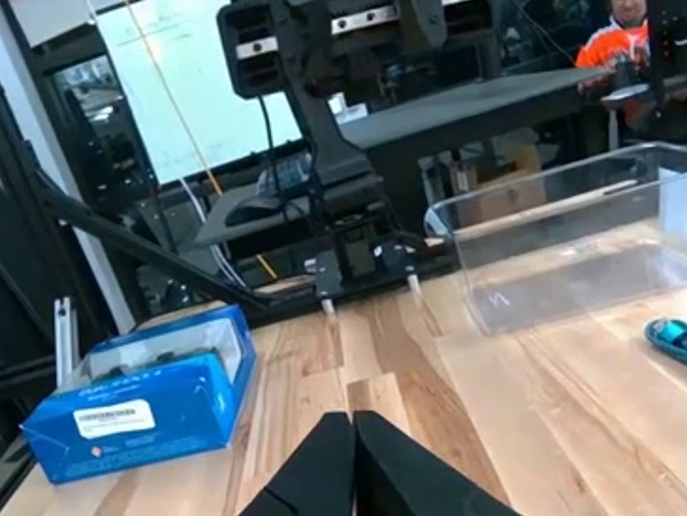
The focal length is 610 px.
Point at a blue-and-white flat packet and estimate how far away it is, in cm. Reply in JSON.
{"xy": [145, 394], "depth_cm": 50.0}
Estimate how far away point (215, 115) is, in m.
2.988
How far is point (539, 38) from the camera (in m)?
3.227
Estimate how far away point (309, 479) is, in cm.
7.7
